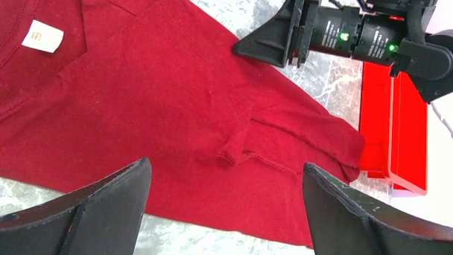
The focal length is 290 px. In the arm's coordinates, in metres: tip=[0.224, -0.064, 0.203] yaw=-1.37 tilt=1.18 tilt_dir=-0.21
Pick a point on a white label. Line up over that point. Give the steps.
White label: at (45, 38)
Where the gripper would land: (97, 167)
Gap right in the image ~ -0.054 m
Gap up in the image ~ 0.116 m
Image right, in the arm's axes = (cos(yaw), sin(yaw)) = (cos(-1.37), sin(-1.37)) = (0.199, -0.980)
Image up, in the arm's axes = (-sin(yaw), cos(yaw)) = (0.980, 0.199)
Move = gap right * image right + gap up * image up = -0.054 * (0.199, -0.980) + 0.116 * (0.980, 0.199) = (0.103, 0.076) m
Target = tip + move = (0.224, -0.064) + (0.103, 0.076) = (0.327, 0.012) m
Distance to move = sqrt(0.103**2 + 0.076**2) = 0.128 m
Lined up before the move (within 0.02 m)? 0.128 >= 0.02, so no
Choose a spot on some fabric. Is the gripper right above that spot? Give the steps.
Fabric: at (143, 79)
Where the gripper would land: (97, 167)
Gap right in the image ~ 0.040 m
Gap up in the image ~ 0.098 m
Image right, in the arm's axes = (cos(yaw), sin(yaw)) = (cos(-1.37), sin(-1.37)) = (0.199, -0.980)
Image up, in the arm's axes = (-sin(yaw), cos(yaw)) = (0.980, 0.199)
Move = gap right * image right + gap up * image up = 0.040 * (0.199, -0.980) + 0.098 * (0.980, 0.199) = (0.104, -0.020) m
Target = tip + move = (0.224, -0.064) + (0.104, -0.020) = (0.328, -0.084) m
Distance to move = sqrt(0.104**2 + (-0.020)**2) = 0.106 m
Lined up (within 0.02 m)? 0.106 >= 0.02, so no
